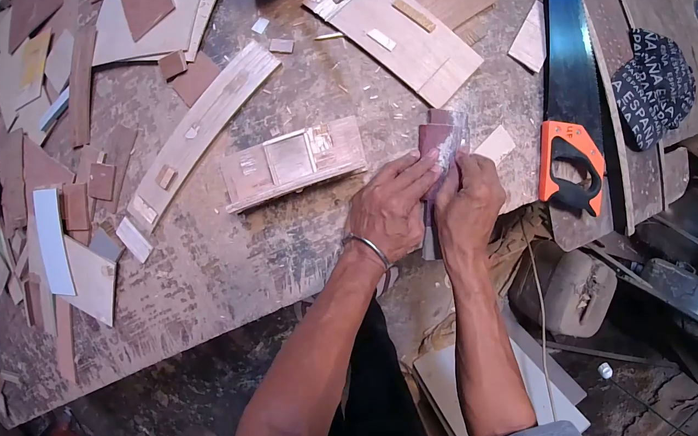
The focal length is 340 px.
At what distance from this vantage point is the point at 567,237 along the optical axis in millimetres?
481

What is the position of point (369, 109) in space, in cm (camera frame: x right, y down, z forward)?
(2.2, -13.8, 41.1)

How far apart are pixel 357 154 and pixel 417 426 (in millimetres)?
492

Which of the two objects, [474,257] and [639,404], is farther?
[639,404]

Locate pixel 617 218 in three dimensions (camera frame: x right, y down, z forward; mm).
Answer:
(465, -11, 453)

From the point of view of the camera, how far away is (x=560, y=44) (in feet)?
1.255

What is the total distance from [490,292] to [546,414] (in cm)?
78.8

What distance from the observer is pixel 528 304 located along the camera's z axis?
108.3cm

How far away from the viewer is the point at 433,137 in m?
0.409

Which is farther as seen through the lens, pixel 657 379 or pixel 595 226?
pixel 657 379

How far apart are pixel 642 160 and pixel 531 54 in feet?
0.988

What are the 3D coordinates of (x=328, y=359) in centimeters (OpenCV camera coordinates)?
(-2.3, 12.6, 28.5)

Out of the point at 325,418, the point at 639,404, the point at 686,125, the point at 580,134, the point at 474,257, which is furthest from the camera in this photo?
the point at 639,404

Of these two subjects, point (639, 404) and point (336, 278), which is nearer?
point (336, 278)

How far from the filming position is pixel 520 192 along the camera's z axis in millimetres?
446

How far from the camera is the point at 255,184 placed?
406 mm

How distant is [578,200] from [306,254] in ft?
1.347

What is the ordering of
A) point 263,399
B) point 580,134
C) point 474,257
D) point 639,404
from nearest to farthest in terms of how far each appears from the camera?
1. point 263,399
2. point 474,257
3. point 580,134
4. point 639,404

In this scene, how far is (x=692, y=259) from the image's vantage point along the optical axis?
70.8 centimetres

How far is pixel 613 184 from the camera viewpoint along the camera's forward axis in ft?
1.452

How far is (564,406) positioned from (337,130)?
0.978 metres

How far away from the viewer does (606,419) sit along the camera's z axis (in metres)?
0.738

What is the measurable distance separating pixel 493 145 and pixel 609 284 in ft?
2.853
